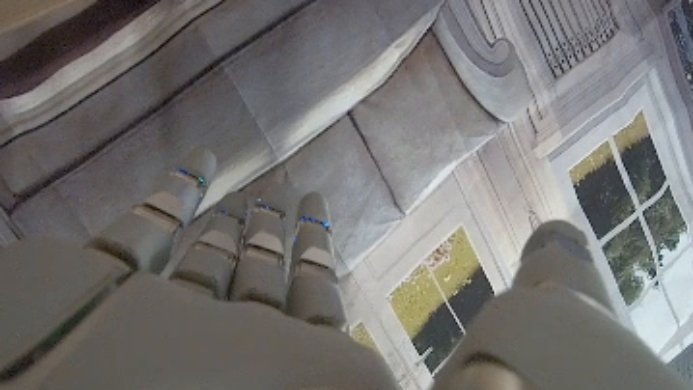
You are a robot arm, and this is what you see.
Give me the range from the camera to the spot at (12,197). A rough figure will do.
The spot at (12,197) sits 44 cm from the camera.
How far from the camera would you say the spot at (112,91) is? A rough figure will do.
Along the camera's viewing axis, the spot at (112,91) is 49 cm out.
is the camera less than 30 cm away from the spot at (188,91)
Nope
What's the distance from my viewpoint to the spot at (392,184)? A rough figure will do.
The spot at (392,184) has a depth from the camera of 58 cm.
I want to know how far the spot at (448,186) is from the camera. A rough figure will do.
The depth of the spot at (448,186) is 62 cm.
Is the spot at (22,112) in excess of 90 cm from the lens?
Nope
